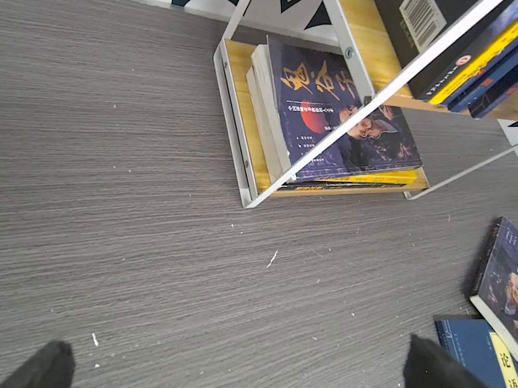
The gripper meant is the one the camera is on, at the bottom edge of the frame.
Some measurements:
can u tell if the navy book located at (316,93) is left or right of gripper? right
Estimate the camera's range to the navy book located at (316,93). 0.394 metres
